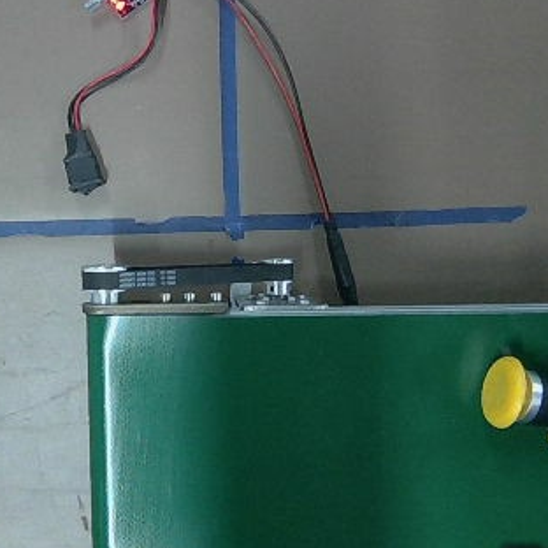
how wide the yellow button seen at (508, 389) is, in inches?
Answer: ~1.1 inches.
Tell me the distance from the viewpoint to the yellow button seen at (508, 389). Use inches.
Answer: ~17.2 inches.
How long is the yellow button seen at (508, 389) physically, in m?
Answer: ~0.038 meters.
